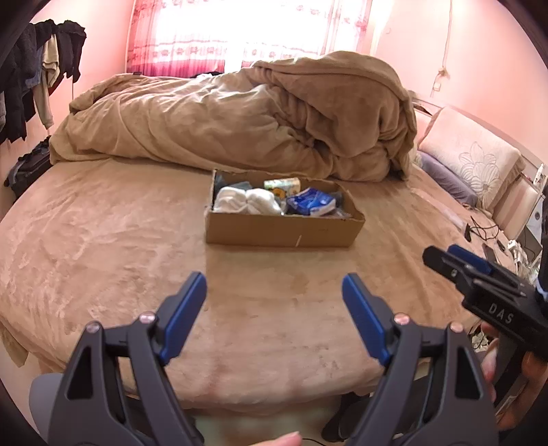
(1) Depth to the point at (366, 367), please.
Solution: The z-distance from the camera to the point at (366, 367) is 212 millimetres.
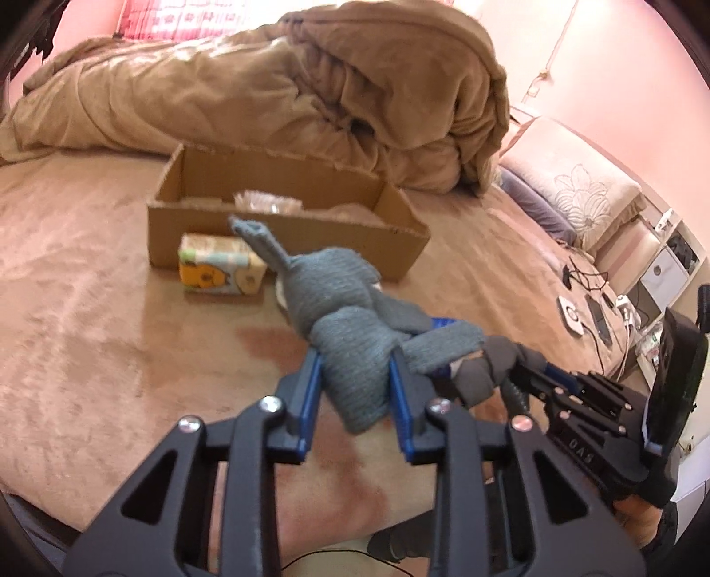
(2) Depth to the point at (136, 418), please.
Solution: The z-distance from the camera to the point at (136, 418) is 115 millimetres.
